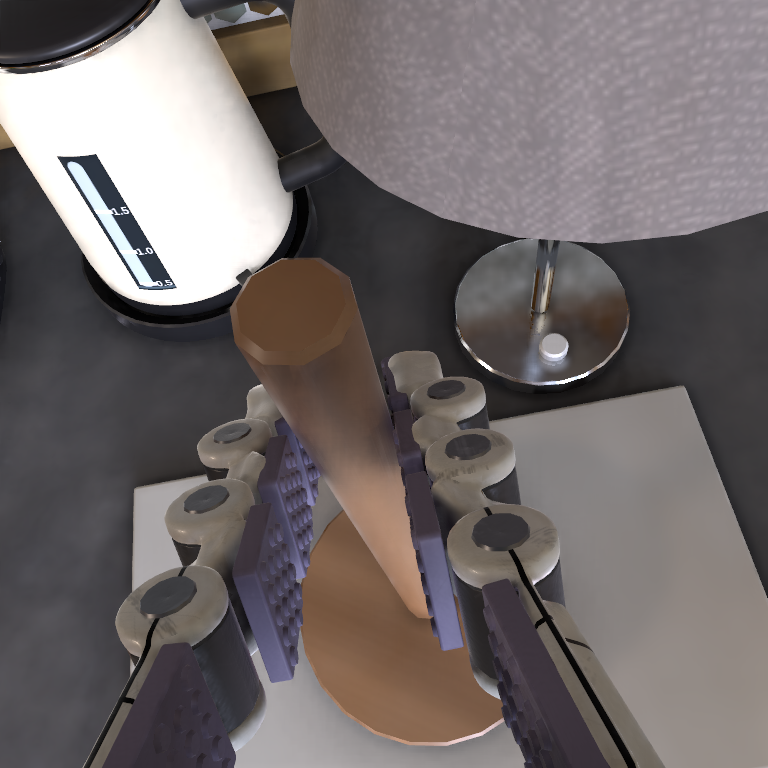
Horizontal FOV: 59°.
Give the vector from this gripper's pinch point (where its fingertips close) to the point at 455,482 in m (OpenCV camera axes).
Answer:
(0.018, 0.002, -0.042)

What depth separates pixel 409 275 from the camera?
1.639ft

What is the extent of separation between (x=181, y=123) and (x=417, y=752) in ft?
1.182

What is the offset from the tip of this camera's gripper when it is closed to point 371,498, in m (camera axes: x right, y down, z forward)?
(0.004, 0.014, 0.011)

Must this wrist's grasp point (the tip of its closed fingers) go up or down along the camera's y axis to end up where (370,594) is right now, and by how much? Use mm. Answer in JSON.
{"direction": "down", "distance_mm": 98}

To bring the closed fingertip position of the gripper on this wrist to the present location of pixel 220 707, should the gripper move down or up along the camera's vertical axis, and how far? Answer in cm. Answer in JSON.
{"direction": "down", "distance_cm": 3.1}

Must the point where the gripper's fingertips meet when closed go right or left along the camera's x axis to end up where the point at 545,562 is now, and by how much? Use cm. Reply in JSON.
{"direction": "right", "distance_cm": 2.7}

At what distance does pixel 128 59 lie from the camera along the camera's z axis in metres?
0.336

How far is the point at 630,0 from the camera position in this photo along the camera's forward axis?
16.8 cm

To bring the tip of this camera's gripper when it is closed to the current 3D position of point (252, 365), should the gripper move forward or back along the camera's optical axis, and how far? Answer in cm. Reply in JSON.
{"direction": "back", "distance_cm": 4.2}

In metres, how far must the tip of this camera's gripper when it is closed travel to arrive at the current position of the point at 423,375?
0.022

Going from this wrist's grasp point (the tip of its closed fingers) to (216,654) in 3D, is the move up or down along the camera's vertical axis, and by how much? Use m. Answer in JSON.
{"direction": "down", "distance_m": 0.023}

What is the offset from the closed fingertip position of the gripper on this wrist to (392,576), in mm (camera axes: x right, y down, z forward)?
(10, 57, 101)

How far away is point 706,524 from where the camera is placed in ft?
1.277

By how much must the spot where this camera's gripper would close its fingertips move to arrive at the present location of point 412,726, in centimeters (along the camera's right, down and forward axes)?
(2.1, 15.3, 18.2)

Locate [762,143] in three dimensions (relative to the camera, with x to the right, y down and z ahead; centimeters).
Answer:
(10.8, -6.8, 19.4)

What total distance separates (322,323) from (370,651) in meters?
0.288

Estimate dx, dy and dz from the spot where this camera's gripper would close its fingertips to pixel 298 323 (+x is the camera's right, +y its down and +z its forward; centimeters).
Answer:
(-0.6, -2.2, -4.8)

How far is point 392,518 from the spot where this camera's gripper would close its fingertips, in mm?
40
